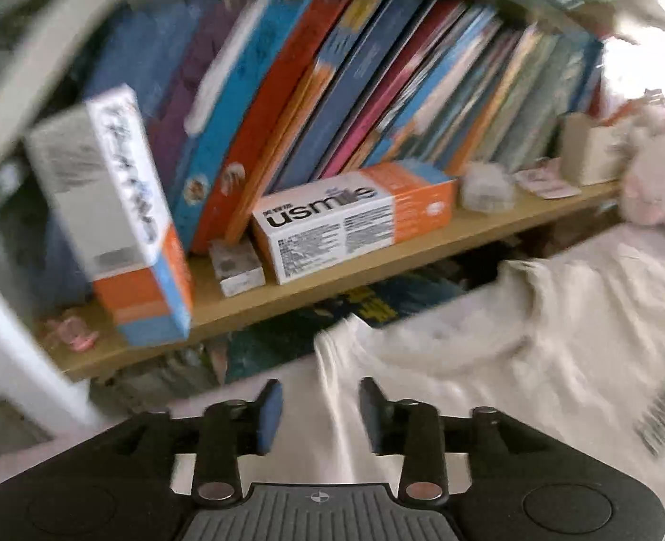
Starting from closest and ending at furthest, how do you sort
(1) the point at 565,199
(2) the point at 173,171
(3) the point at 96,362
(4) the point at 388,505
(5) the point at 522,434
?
(4) the point at 388,505 → (5) the point at 522,434 → (3) the point at 96,362 → (2) the point at 173,171 → (1) the point at 565,199

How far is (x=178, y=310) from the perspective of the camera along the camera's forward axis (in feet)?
0.626

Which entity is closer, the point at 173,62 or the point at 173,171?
the point at 173,62

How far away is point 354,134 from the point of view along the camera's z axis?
0.247 meters

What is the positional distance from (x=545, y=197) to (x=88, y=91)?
37.2 centimetres

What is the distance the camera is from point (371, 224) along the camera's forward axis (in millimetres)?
231

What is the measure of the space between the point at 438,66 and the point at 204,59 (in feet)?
0.569

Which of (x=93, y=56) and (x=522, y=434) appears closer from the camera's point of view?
(x=522, y=434)

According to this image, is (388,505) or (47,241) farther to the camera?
(47,241)

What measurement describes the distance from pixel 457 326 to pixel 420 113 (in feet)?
0.566

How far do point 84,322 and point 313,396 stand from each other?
0.535ft

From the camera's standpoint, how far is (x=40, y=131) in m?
0.111

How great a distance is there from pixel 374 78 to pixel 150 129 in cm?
15.9

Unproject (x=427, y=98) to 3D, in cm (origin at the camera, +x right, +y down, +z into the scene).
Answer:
(7.8, -14.2, 25.7)

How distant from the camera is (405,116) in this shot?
0.839ft

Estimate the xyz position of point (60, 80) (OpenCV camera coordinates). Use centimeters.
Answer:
(-16.5, -12.3, 14.4)

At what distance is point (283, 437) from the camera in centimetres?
17.3

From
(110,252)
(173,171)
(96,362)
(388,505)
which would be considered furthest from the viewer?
(173,171)

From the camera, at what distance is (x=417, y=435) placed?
0.077 metres

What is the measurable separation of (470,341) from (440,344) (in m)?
0.019

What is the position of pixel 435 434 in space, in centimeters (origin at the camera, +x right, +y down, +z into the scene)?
(2.6, 4.0, 7.7)

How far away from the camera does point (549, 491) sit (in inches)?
1.90

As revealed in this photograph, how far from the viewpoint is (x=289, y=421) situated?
180 millimetres
